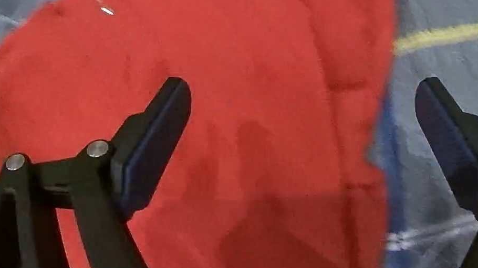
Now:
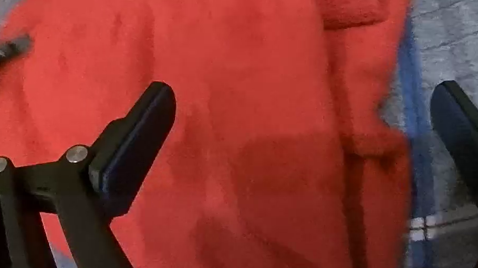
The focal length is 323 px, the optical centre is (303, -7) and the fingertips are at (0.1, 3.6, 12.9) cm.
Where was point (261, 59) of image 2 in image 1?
[270, 108]
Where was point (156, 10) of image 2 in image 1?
[160, 51]
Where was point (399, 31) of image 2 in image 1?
[380, 91]
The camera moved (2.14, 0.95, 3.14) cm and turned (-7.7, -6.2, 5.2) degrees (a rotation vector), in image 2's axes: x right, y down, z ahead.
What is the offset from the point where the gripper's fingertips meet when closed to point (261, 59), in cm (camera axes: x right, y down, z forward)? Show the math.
Same point in image 1: (270, 108)
Lens distortion: small
With the camera's turn undone = (270, 108) rotated by (7.7, 6.2, -5.2) degrees = (314, 62)
Shift in x = 314 - 261 = 53 px
Pixels from centre = 314 - 303 = 11 px
Depth = (focal length * move right - pixels from centre * move ahead) / shift = (323 * 2.14 - 11 * 3.14) / 53 = (691.22 - 34.54) / 53 = 656.68 / 53 = 12.4 cm
Right of the camera = (x - centre x) * depth / focal length = (261 - 303) * 12.4 / 323 = -1.6 cm
Down from the camera = (y - centre y) * depth / focal length = (59 - (-7)) * 12.4 / 323 = 2.5 cm
From the fingertips = (right, down, depth) - fingertips = (-1.6, 2.5, 12.4) - (0.1, 3.6, 12.9) = (-1.7, -1.1, -0.5) cm
Between the fingers? maybe
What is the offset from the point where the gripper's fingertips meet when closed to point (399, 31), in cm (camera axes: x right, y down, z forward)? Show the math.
Same point in image 1: (380, 91)
Lens distortion: too large to triangulate
Depth ≈ 12.7 cm
Right of the camera ≈ 3.9 cm
Down from the camera ≈ 1.6 cm
From the fingertips = (right, down, depth) - fingertips = (3.9, 1.6, 12.7) - (0.1, 3.6, 12.9) = (3.8, -2.0, -0.2) cm
Between the fingers? no
